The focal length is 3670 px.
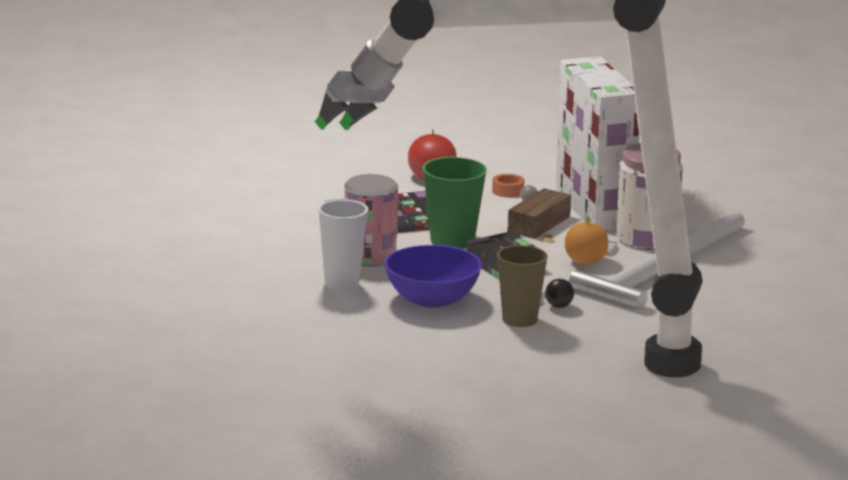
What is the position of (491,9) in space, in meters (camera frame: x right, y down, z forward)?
(0.084, -0.288, 4.579)

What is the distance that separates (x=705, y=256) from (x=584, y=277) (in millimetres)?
224

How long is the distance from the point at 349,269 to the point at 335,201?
9.5 centimetres

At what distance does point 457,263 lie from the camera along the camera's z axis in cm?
493.3

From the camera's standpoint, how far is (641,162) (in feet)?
16.50

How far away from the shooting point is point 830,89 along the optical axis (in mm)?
5685

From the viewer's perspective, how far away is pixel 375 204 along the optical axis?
4.96 m

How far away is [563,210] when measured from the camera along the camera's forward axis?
5.15 meters

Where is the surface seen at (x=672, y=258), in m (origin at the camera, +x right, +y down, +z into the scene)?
(0.314, 0.023, 4.642)

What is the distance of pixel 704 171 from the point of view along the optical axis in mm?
5354

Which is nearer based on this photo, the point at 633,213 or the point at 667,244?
the point at 667,244

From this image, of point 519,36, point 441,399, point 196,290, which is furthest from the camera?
point 519,36

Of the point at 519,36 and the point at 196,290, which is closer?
the point at 196,290

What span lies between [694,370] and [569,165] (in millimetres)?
590

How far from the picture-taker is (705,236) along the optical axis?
5071mm

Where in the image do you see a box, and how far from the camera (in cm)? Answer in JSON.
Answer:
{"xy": [593, 136], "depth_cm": 509.6}

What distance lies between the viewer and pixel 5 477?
4.38 meters

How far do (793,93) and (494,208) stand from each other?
68.4cm
